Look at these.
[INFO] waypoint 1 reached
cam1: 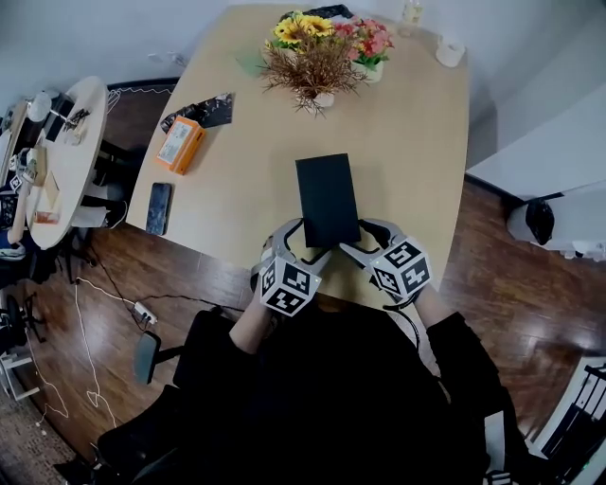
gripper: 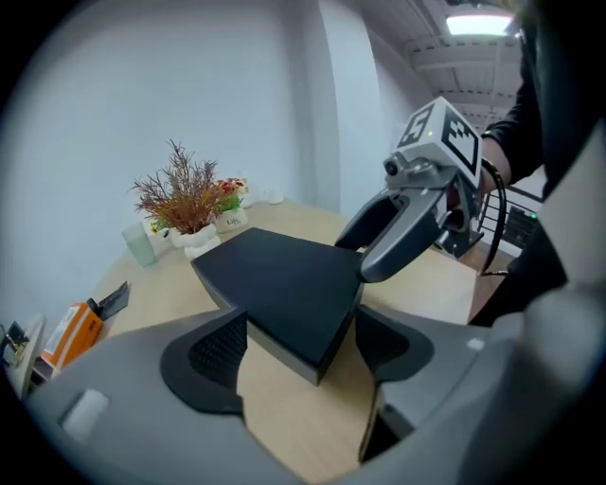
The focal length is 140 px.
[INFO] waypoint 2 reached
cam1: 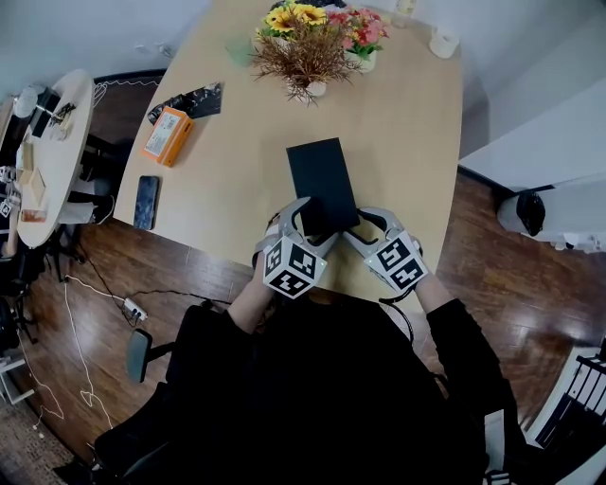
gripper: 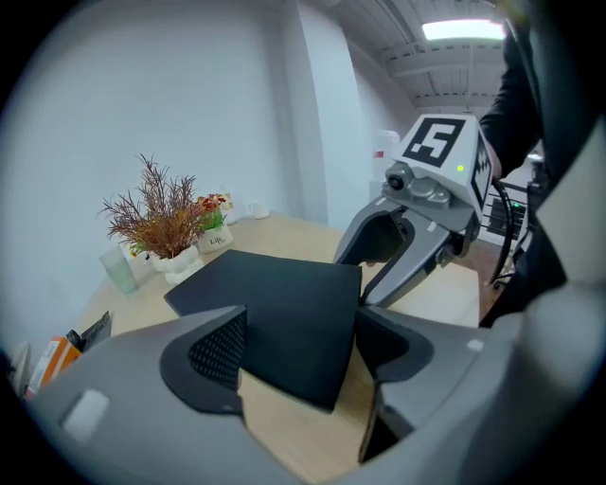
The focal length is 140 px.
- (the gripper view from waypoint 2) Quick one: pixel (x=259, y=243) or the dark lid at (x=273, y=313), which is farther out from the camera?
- Pixel (x=259, y=243)
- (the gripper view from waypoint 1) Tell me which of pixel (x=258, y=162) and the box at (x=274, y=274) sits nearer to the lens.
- The box at (x=274, y=274)
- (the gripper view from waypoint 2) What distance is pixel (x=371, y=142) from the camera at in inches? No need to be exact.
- Approx. 42 in
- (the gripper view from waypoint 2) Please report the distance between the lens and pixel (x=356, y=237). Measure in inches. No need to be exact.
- Approx. 6 in
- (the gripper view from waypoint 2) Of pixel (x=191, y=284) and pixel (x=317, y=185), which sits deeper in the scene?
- Pixel (x=317, y=185)
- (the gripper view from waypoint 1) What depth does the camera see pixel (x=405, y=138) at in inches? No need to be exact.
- Approx. 5 in
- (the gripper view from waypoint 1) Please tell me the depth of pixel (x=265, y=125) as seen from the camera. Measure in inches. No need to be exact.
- Approx. 30 in
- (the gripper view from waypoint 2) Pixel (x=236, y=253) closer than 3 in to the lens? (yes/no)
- No
